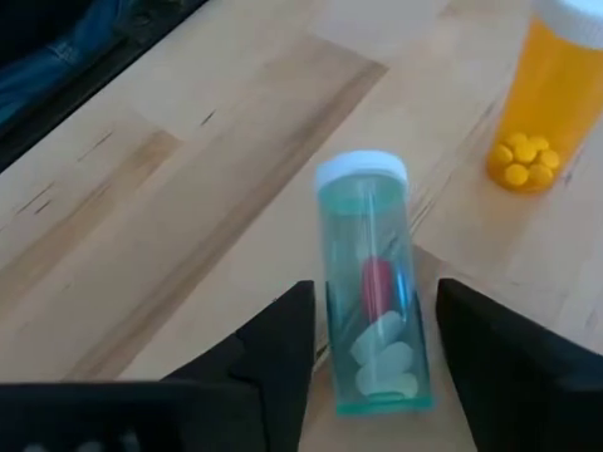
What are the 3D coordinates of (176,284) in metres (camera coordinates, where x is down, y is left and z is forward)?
(0.017, 0.037, 0.127)

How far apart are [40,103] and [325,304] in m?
0.145

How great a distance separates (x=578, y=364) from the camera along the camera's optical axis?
0.058 meters

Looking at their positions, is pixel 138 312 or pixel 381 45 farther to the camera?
pixel 381 45

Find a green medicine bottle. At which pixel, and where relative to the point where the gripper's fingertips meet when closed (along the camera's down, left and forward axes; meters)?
[372, 301], offset (-0.001, 0.006, -0.014)

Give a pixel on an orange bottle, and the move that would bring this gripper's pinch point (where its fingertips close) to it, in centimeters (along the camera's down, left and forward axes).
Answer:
(563, 93), offset (-4.8, -3.5, -2.4)

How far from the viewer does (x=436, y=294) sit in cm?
10.8

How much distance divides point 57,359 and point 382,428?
0.306 ft

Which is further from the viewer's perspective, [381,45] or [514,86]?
[381,45]

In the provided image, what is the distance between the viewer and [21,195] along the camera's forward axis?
0.154 metres

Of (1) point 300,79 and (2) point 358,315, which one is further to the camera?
(1) point 300,79

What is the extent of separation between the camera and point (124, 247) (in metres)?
0.136

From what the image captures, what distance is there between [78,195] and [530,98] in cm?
14.5

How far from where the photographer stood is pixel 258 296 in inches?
4.71

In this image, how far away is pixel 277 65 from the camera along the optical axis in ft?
0.532

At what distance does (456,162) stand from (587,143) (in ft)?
0.139

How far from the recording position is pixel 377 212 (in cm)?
10.1

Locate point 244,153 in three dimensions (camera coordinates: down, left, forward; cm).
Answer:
(-2.5, 1.9, 14.5)

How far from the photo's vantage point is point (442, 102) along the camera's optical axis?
139 mm
